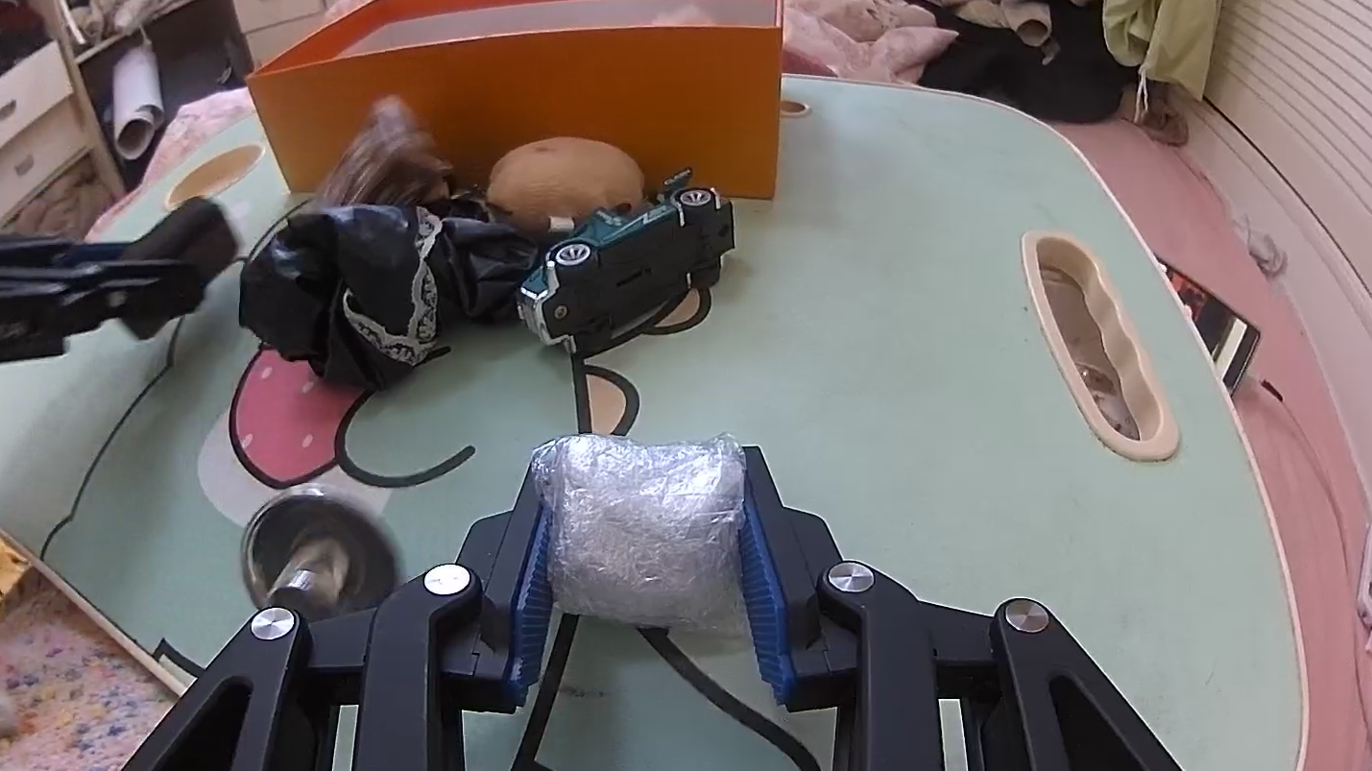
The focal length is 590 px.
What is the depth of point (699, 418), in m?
0.153
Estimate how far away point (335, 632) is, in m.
0.067
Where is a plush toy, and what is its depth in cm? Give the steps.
Location: (552, 182)
Endpoints: (491, 203), (632, 159)
Size in pixels = sqrt((632 - 491)^2 + (203 - 159)^2) = 148 px
True size ≈ 5.2 cm
Distance from the camera = focal length * true size / size in pixels = 590 * 5.2 / 148 = 20.7 cm
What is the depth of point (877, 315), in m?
0.171
